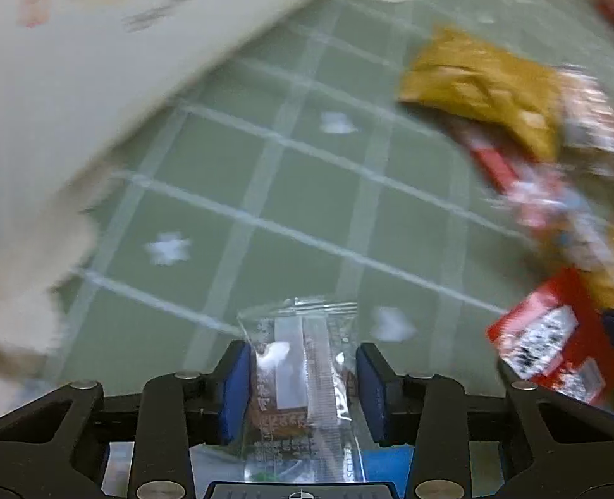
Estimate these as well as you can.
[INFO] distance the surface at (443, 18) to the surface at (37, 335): 347 millimetres
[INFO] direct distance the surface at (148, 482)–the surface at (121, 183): 159 millimetres
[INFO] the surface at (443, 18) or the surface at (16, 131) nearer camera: the surface at (16, 131)
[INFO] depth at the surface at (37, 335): 145 millimetres
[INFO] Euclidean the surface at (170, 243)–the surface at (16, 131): 79 millimetres
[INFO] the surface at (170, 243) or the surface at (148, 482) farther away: the surface at (170, 243)
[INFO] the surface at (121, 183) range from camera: 196 millimetres
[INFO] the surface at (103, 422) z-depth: 85 millimetres
